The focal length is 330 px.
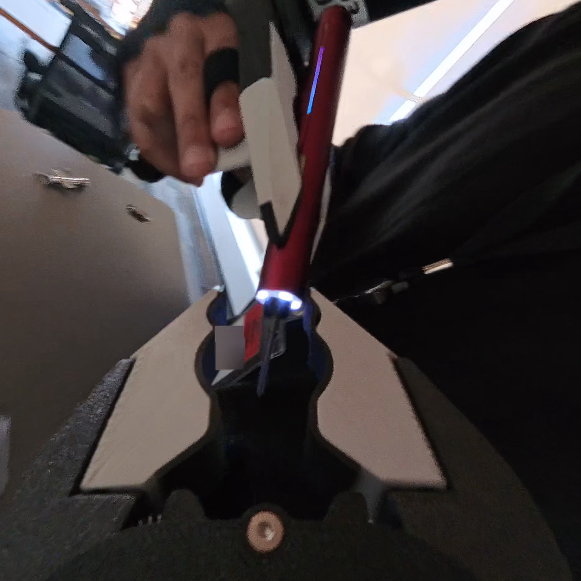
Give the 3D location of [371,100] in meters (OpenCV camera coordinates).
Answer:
(0.557, -1.322, 2.508)

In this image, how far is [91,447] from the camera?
0.063 meters

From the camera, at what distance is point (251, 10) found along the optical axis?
151 millimetres

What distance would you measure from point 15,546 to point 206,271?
2.822m

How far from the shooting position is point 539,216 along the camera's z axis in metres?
0.199

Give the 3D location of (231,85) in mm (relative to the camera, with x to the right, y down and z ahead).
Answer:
(-28, -90, 154)

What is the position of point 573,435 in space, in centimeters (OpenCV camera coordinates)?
(13.3, 7.0, 15.7)

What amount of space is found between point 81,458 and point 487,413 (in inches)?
7.50

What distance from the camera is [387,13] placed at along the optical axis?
199 millimetres

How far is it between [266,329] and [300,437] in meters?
0.139

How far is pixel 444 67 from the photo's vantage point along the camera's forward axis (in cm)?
222.1

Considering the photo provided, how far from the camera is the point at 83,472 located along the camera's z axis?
5.8cm

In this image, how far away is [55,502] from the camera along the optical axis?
0.172 feet

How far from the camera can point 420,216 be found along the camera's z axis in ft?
0.772

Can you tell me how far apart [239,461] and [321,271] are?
0.571ft

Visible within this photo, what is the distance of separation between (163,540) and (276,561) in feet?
0.058

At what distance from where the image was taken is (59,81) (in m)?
1.714
